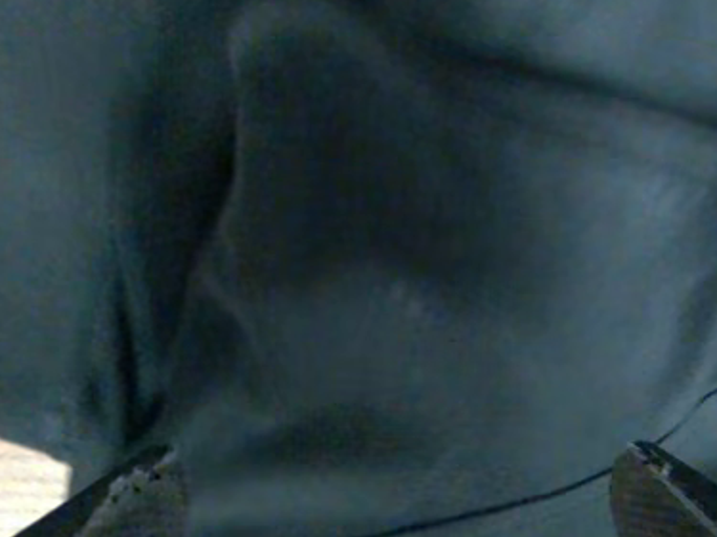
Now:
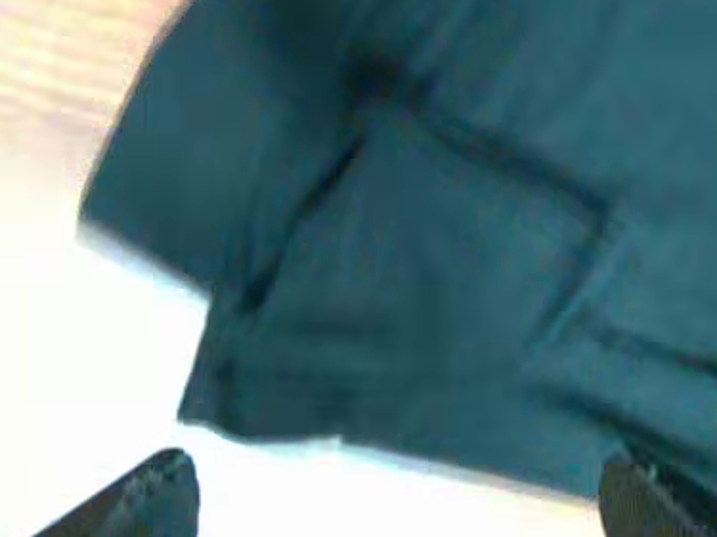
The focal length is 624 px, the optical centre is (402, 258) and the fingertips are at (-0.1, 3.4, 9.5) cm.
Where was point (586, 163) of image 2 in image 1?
[684, 59]
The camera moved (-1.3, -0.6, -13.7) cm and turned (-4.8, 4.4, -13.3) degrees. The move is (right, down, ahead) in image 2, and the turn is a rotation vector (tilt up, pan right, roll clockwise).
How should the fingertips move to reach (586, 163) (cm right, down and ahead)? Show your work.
Same point in image 1: (684, 59)
Lens distortion: small
Corrected for the turn = (684, 59) rotated by (4.8, -4.4, 13.3) degrees = (678, 73)
Shift in x = 678 - 586 = 92 px
Pixels from centre = 678 - 402 = 276 px
Depth = (focal length * move right - pixels from centre * move ahead) / shift = (624 * (-1.3) - 276 * (-13.7)) / 92 = (-811.2 - (-3781.2)) / 92 = 2970 / 92 = 32.3 cm
Right of the camera = (x - centre x) * depth / focal length = (586 - 402) * 32.3 / 624 = 9.5 cm
Down from the camera = (y - centre y) * depth / focal length = (163 - 258) * 32.3 / 624 = -4.9 cm
Offset = (right, down, depth) - fingertips = (9.5, -4.9, 32.3) - (-0.1, 3.4, 9.5) = (9.6, -8.3, 22.8) cm
Would closing now pinch that exact spot? no
